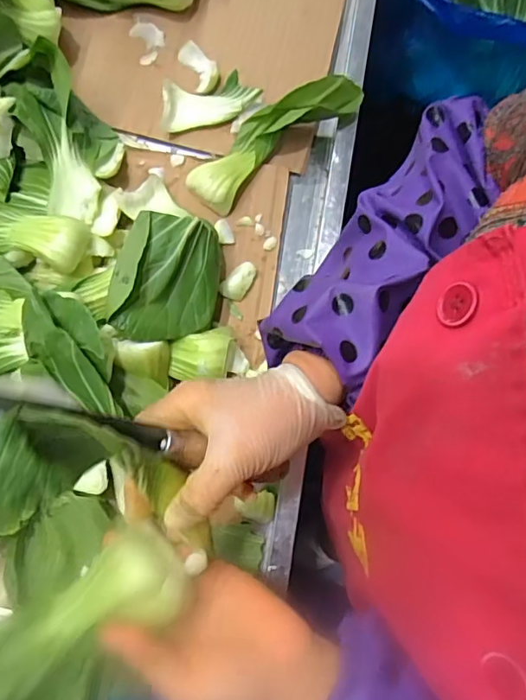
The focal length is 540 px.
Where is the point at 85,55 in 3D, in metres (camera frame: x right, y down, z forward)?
(-0.175, -0.288, 0.525)

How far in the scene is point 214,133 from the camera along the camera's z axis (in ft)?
1.715

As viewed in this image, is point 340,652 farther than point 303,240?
No

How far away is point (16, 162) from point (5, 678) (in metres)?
0.405

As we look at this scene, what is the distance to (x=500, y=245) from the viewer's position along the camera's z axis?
218mm

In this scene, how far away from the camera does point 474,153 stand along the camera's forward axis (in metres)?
0.332

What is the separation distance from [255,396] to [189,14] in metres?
0.434

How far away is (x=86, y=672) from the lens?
296 mm

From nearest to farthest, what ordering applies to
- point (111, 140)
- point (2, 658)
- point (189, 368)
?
point (2, 658)
point (189, 368)
point (111, 140)

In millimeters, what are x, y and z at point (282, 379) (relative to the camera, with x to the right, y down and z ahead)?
(11, 17, 316)

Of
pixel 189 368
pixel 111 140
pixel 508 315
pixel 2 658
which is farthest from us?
pixel 111 140

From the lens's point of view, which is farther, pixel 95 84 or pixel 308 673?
pixel 95 84

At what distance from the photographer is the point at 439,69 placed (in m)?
0.663

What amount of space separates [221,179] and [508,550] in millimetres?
391

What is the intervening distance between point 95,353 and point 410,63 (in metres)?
0.521

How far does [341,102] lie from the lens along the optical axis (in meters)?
0.496

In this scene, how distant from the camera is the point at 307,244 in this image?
0.511m

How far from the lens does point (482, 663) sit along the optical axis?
202 millimetres

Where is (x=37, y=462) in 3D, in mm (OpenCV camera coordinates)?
(-100, 50, 236)

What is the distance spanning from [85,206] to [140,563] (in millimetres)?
314

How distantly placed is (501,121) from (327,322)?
0.158m

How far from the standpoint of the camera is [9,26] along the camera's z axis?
462 mm

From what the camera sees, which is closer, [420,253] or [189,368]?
[420,253]
